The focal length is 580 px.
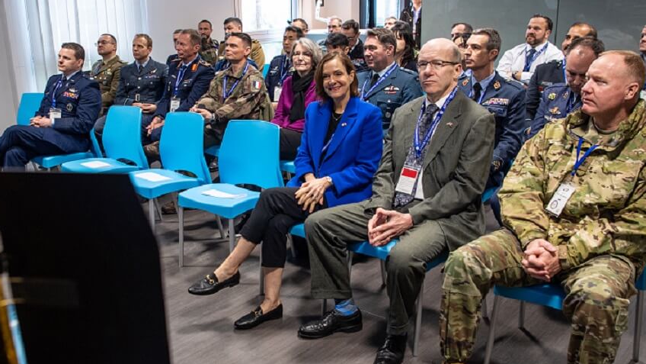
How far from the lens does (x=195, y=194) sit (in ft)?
10.9

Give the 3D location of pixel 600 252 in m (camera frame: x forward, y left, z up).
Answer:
(2.16, -0.99, -0.25)

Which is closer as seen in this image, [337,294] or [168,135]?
[337,294]

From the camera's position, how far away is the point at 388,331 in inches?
97.2

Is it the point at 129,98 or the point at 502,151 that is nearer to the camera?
the point at 502,151

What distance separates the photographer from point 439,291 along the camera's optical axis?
319 cm

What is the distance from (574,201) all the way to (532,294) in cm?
39

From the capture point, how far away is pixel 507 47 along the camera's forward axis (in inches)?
280

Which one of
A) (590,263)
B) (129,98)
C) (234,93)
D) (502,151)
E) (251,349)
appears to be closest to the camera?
(590,263)

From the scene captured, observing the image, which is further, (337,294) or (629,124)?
(337,294)

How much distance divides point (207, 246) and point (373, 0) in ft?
25.0

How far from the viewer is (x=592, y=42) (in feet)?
10.7

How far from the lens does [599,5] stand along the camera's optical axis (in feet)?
21.2

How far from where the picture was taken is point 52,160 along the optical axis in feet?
14.1

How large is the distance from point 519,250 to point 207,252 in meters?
2.04

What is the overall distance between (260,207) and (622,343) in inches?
67.7

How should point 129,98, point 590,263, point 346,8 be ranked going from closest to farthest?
1. point 590,263
2. point 129,98
3. point 346,8

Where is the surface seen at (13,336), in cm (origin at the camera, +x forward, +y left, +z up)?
(63, 35, -17)

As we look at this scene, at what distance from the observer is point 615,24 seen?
6.41m

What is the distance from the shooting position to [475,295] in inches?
84.7

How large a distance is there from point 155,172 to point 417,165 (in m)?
1.88

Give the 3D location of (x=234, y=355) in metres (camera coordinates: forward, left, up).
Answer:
(2.52, 0.39, -0.76)

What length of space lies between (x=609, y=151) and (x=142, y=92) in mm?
4278
